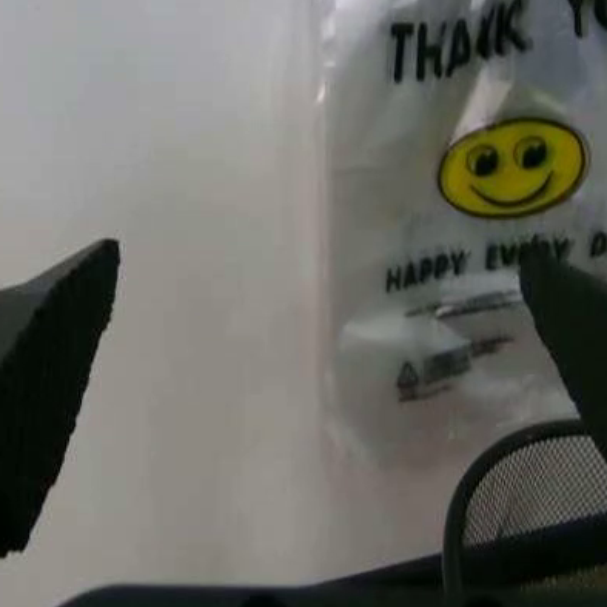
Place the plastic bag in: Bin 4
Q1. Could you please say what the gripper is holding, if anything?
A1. The gripper doesn't appear to be holding anything between its open fingers.

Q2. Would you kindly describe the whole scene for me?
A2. A translucent plastic bag with black printed lettering and a smiley face lies on or against a plain pale surface. A black mesh object with a rounded rim is partly visible at the lower right. Dark gripper fingers reach in from the left and right edges.

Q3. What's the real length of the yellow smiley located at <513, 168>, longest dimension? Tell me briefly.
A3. Best guess, 11.6 centimetres.

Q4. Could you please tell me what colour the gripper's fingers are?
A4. Black or very dark grey.

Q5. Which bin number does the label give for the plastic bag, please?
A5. Bin 4.

